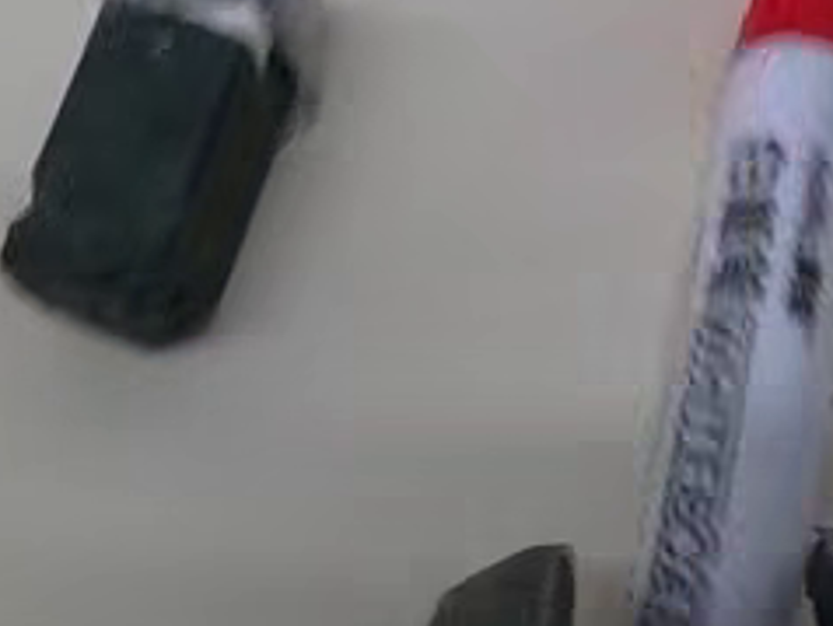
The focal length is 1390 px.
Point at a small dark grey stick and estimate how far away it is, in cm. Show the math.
Location: (155, 138)
Edges: (68, 90), (272, 163)
Span in pixels = sqrt((272 - 68)**2 + (163 - 90)**2) = 217 px
Actual span ~ 1.9 cm
Depth = focal length * actual span / span in pixels = 1390 * 1.9 / 217 = 12.2 cm
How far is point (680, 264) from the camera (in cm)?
13.4
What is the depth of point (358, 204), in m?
0.136
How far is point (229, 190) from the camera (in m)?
0.128
